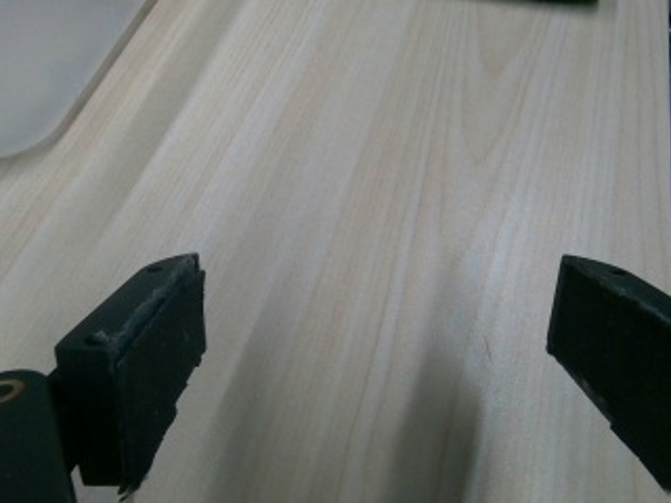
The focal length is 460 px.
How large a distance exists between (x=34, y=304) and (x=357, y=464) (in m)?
0.10

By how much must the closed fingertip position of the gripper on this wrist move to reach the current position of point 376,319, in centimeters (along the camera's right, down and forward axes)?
(0.1, 1.2, 1.6)

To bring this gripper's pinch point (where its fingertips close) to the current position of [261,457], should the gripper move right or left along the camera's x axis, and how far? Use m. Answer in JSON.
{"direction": "left", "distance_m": 0.029}

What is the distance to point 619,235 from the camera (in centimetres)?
14.6

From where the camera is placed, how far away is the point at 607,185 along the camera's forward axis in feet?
0.51

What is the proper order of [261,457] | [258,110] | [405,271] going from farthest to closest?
[258,110]
[405,271]
[261,457]

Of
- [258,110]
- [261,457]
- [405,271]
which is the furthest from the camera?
[258,110]

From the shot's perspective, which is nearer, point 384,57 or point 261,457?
point 261,457

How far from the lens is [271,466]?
0.11m

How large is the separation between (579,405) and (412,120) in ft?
0.34

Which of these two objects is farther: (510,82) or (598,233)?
(510,82)

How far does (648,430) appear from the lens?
71 millimetres

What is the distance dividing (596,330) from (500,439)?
0.05 meters

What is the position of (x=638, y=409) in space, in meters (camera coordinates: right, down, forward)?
(0.049, 0.026, 0.073)

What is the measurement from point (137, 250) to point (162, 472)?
0.199ft

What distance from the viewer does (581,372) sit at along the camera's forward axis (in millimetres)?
86

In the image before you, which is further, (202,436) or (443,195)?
(443,195)

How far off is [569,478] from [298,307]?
8.3cm

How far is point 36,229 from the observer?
0.13 meters

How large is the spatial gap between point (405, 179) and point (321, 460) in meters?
0.09

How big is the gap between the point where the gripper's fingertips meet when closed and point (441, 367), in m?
0.03

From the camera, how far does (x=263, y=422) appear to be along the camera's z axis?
0.12 meters

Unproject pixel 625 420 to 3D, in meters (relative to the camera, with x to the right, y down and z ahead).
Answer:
(0.049, 0.028, 0.075)

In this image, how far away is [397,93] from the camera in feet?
0.54

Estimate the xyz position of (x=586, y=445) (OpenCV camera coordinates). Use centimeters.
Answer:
(6.6, 5.1, 11.9)

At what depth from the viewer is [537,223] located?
0.479ft

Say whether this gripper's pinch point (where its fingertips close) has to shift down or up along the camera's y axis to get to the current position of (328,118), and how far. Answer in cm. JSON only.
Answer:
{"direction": "up", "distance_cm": 5.4}
